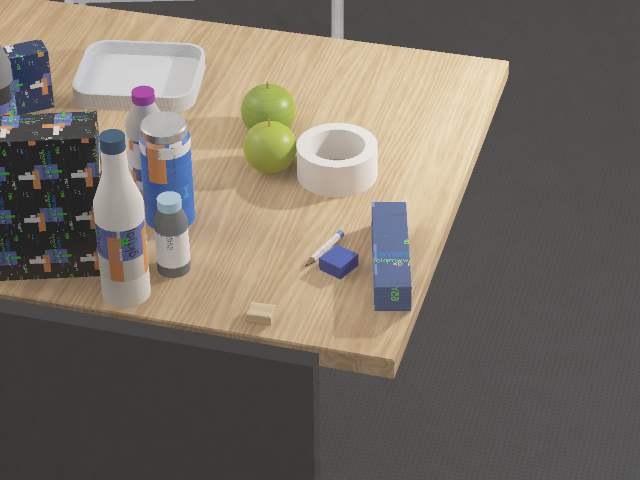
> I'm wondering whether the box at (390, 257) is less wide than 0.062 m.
Yes
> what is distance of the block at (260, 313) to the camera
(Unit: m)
2.15
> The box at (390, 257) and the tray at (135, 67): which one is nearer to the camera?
box
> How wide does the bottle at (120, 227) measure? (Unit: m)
0.06
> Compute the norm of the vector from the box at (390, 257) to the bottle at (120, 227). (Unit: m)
0.34
